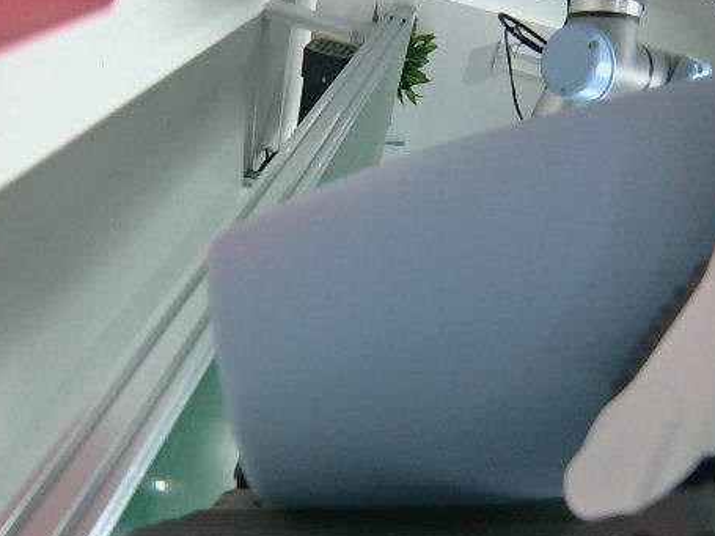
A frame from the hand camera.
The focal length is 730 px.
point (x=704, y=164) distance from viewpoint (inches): 4.0
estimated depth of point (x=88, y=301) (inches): 30.1
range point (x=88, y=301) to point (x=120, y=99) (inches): 8.6
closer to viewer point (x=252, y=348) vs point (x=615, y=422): point (x=615, y=422)
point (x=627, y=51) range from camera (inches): 31.4
